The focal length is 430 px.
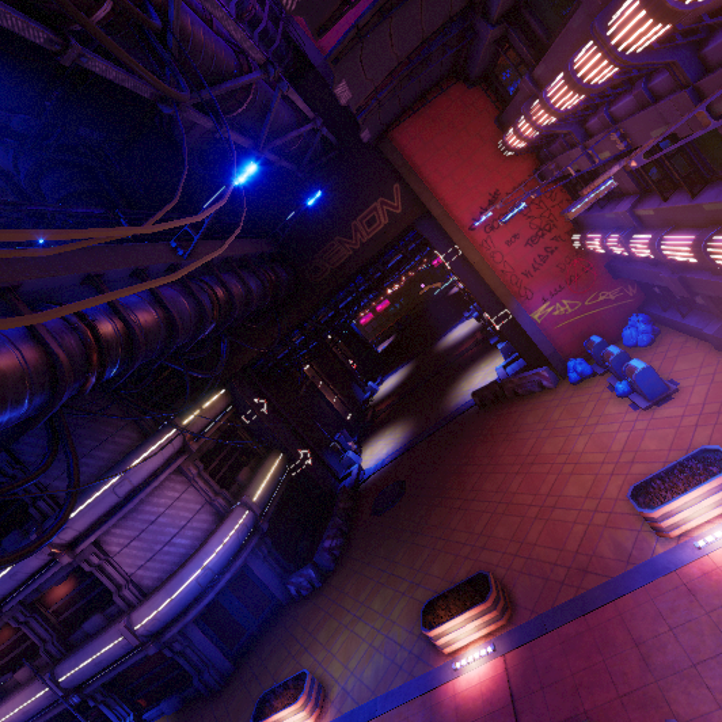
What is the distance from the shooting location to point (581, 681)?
9.03 m

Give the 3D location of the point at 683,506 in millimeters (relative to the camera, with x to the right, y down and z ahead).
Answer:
(6911, 3098, 9744)

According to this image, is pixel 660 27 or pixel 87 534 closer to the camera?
pixel 660 27

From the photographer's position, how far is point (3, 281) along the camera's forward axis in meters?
6.58

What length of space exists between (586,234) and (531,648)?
42.8 feet

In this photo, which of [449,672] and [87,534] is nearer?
[449,672]

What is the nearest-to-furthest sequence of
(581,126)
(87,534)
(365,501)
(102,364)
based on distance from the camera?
(102,364)
(581,126)
(87,534)
(365,501)

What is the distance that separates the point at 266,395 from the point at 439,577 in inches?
578

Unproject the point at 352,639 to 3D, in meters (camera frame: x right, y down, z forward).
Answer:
(-0.31, 9.00, 14.72)

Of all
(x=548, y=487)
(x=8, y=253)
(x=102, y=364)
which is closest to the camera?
(x=8, y=253)

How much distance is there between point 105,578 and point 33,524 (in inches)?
140

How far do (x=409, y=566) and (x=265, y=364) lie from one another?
15009 millimetres

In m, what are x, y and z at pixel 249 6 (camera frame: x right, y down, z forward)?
(-3.53, -11.17, 12.87)

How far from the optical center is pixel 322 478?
25.4 metres

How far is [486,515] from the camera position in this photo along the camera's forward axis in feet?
49.5

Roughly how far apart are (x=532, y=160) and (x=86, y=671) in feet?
86.6

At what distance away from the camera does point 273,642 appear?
17861 mm

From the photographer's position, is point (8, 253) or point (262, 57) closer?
point (8, 253)

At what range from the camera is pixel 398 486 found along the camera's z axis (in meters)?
21.1

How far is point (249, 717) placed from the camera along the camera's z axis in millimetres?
15193

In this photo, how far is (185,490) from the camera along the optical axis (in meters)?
18.5

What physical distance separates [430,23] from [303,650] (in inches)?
789

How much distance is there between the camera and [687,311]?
15029 millimetres
